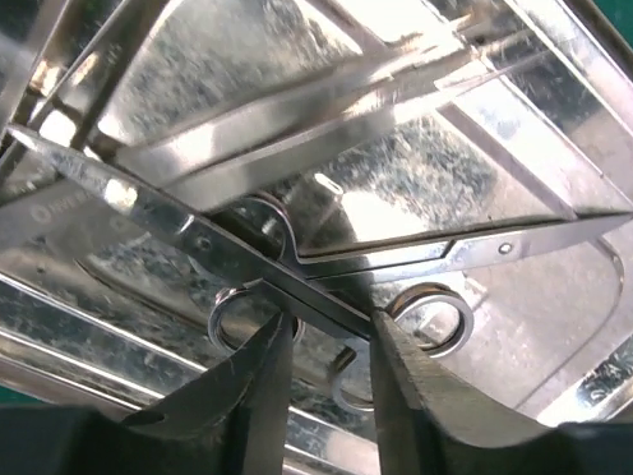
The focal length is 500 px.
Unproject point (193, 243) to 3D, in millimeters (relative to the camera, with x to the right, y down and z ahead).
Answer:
(-31, 2, 128)

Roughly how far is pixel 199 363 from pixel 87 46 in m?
0.089

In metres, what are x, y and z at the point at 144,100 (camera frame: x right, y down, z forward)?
(-0.039, -0.031, 0.116)

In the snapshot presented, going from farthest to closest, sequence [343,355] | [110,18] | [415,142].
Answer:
[343,355] → [415,142] → [110,18]

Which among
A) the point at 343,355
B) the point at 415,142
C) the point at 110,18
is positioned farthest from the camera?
the point at 343,355

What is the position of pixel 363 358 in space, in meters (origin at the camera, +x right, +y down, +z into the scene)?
(0.015, 0.039, 0.159)

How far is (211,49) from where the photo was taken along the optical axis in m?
0.116

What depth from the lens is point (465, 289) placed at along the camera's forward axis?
0.156 meters

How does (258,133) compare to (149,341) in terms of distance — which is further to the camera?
(149,341)

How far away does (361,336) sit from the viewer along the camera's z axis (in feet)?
0.506

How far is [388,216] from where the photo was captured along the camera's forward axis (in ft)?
0.464

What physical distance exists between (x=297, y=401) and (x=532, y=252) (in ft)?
0.293

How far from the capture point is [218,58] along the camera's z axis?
11.6 cm

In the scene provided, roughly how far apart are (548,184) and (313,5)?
0.083 metres

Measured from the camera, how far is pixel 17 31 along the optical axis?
0.355ft

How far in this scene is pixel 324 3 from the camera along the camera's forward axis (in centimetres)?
11.6

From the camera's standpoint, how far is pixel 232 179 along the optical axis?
12.5 centimetres

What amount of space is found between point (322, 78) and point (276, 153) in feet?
0.069

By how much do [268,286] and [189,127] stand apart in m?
0.046

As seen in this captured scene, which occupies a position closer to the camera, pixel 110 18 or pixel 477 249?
pixel 110 18

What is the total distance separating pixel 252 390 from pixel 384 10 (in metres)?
0.089

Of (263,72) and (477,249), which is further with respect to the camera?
(477,249)

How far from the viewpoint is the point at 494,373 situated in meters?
0.173
